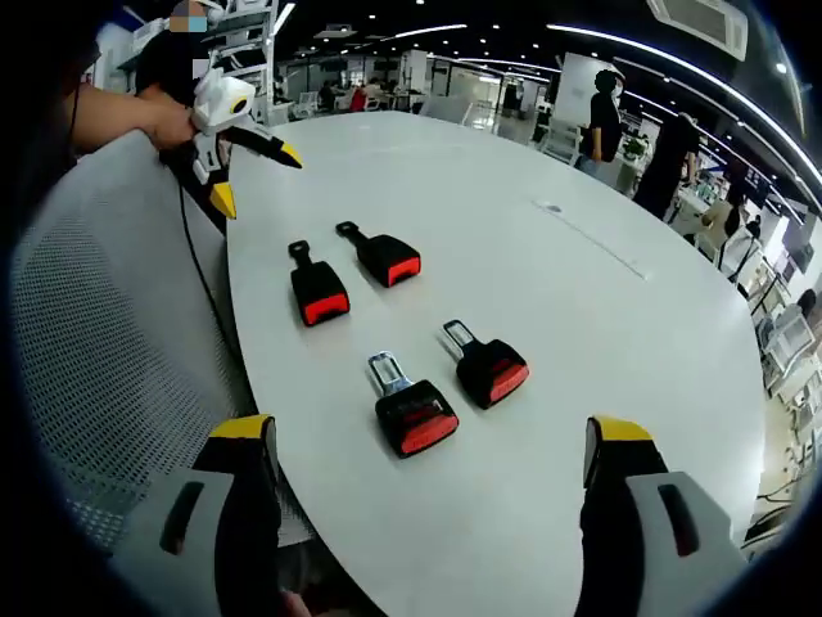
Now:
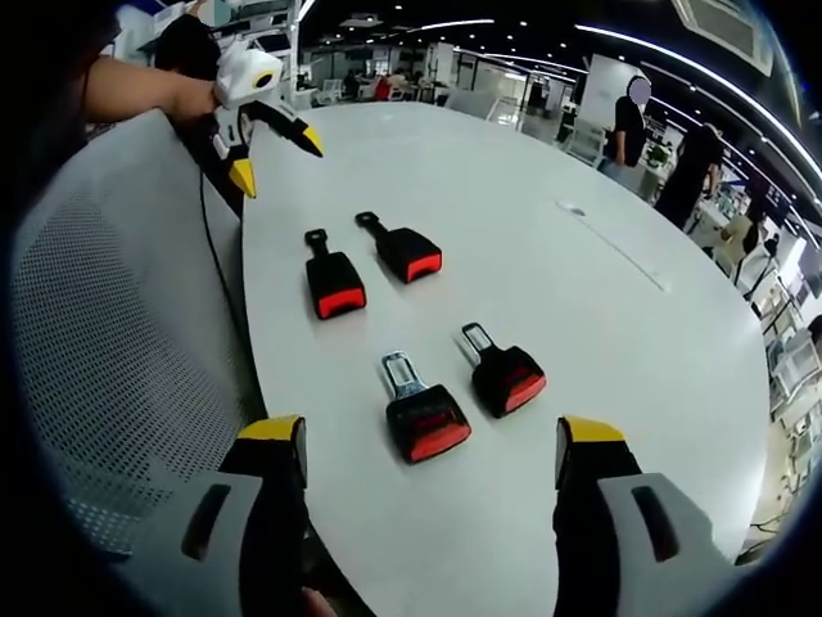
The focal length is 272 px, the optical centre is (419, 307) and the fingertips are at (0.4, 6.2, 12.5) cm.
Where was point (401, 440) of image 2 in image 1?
[391, 435]
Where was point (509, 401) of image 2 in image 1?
[493, 392]
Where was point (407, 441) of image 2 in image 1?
[398, 436]
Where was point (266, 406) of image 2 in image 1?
[259, 411]
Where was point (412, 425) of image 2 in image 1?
[401, 420]
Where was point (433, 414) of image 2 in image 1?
[421, 408]
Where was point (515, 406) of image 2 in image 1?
[500, 396]
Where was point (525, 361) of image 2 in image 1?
[507, 353]
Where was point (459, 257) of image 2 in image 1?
[438, 258]
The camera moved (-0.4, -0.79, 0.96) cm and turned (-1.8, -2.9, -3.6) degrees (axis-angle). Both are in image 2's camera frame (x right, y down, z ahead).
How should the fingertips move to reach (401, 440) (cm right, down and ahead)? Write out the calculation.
Match in image 1: (391, 435)
Lens distortion: too large to triangulate
Depth ≈ 17.4 cm
Right of the camera ≈ -1.3 cm
Down from the camera ≈ 9.3 cm
Offset = (right, down, depth) - fingertips = (-1.3, 9.3, 17.4) - (0.4, 6.2, 12.5) = (-1.7, 3.1, 4.9) cm
Between the fingers? no
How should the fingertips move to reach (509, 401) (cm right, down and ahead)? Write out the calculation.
Match in image 1: (493, 392)
Lens distortion: too large to triangulate
Depth ≈ 19.7 cm
Right of the camera ≈ 7.0 cm
Down from the camera ≈ 7.4 cm
Offset = (right, down, depth) - fingertips = (7.0, 7.4, 19.7) - (0.4, 6.2, 12.5) = (6.6, 1.2, 7.2) cm
Between the fingers? no
